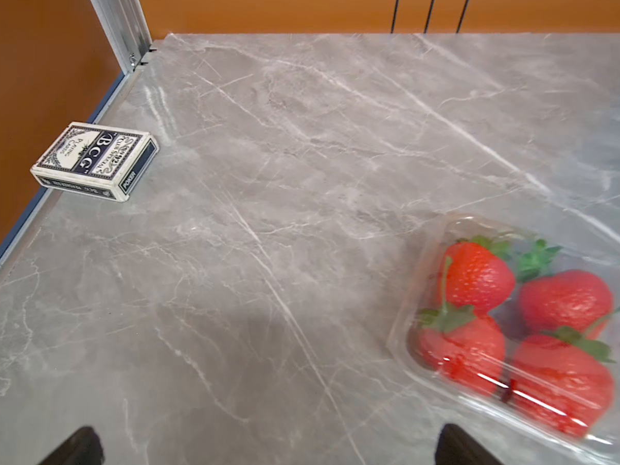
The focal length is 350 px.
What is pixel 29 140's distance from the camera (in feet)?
0.969

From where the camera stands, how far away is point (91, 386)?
19.4cm

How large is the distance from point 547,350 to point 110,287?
260 millimetres

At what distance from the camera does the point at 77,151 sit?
293mm

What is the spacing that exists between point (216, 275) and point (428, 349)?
0.468 ft

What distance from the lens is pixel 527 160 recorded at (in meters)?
0.301

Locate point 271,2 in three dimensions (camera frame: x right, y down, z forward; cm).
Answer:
(-5.0, -26.6, 43.8)

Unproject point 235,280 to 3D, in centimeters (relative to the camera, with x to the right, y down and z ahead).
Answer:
(-5.3, 3.2, 23.7)

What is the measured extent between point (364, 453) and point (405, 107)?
0.919ft

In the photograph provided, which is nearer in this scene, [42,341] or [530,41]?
[42,341]

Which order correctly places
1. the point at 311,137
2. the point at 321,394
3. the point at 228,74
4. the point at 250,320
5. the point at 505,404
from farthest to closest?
the point at 228,74
the point at 311,137
the point at 250,320
the point at 321,394
the point at 505,404

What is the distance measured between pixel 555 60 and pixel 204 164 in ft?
1.184

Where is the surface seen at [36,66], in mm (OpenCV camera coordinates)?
(-258, -147, 305)

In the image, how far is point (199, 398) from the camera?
192 millimetres

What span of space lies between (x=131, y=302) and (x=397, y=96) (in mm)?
295

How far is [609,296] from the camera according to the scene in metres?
0.191

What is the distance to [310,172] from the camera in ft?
0.975

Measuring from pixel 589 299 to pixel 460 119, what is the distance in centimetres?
19.1

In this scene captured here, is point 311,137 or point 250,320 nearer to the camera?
point 250,320

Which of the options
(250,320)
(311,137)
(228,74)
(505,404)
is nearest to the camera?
(505,404)

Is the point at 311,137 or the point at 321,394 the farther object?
the point at 311,137

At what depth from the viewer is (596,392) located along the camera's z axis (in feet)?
0.534

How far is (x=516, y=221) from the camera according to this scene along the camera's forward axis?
26.5 cm
